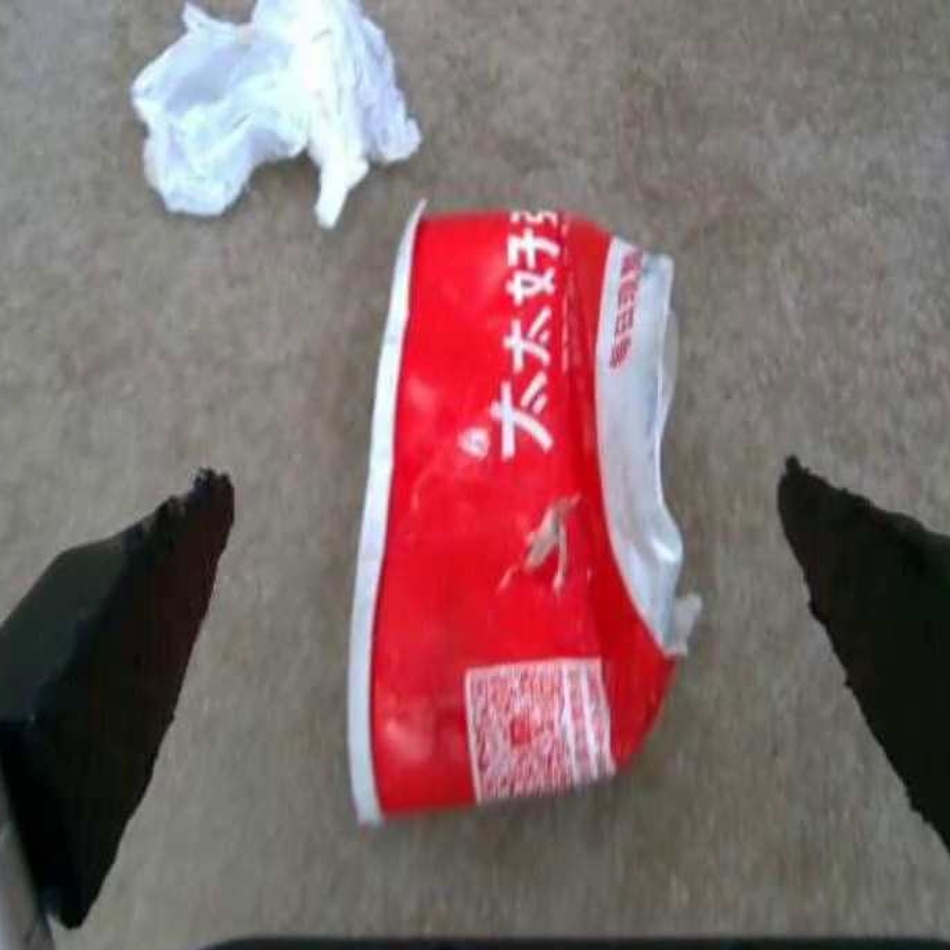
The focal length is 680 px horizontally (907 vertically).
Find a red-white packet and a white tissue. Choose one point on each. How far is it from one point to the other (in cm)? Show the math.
Red-white packet: at (517, 513), depth ≈ 20.4 cm
White tissue: at (266, 103), depth ≈ 25.9 cm
Gap in the image plane ≈ 14.8 cm
Depth gap = 25.9 − 20.4 = 5.5 cm
Total distance = √(gap in the image plane² + depth gap²) = √(14.8² + 5.5²) = 15.8 cm
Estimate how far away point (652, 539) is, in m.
0.156
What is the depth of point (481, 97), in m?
0.297
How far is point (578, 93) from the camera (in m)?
0.303
